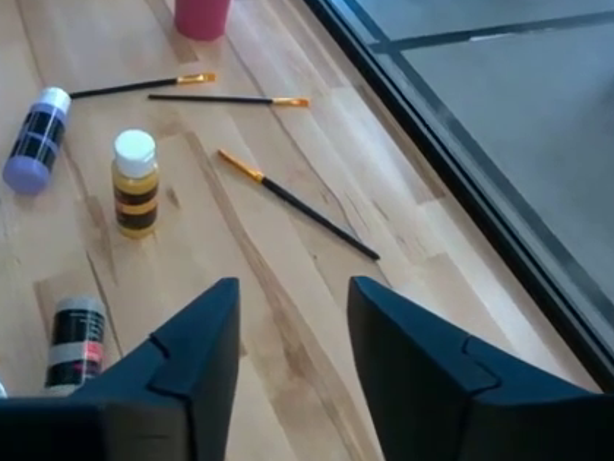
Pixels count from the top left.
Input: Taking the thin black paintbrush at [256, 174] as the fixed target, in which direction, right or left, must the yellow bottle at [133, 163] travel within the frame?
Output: right
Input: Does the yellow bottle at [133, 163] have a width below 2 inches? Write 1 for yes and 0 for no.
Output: 1
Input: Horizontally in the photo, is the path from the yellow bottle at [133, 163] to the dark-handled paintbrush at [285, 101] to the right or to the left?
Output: right
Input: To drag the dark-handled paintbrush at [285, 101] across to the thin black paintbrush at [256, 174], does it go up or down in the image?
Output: down
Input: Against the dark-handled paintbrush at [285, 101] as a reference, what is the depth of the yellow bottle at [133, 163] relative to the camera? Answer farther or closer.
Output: closer
